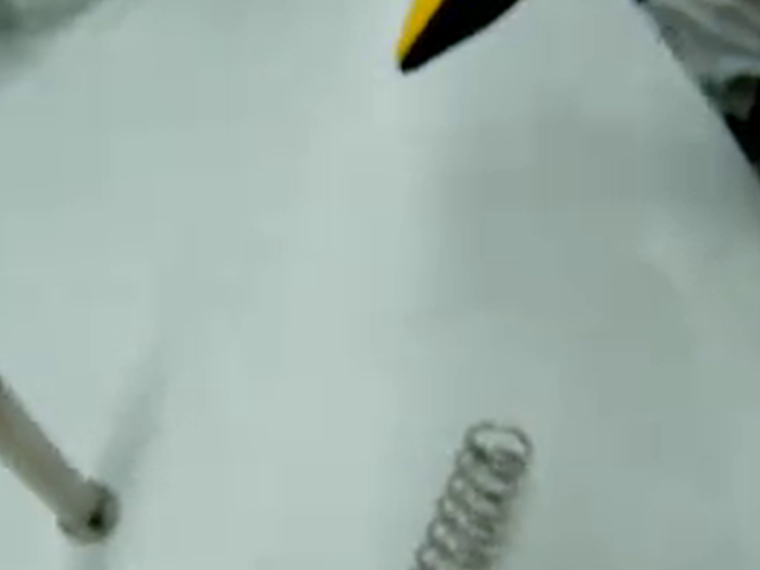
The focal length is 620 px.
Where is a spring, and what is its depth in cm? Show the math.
Pixel: (461, 539)
Edge pixels: (431, 521), (496, 548)
Apparent size = sqrt((496 - 431)^2 + (548 - 521)^2) = 70 px
Actual size: about 1.6 cm
Distance from the camera = focal length * actual size / apparent size = 620 * 1.6 / 70 = 14.2 cm
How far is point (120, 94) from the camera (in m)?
0.292
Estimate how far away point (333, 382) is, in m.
0.165
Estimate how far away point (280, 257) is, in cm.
19.8
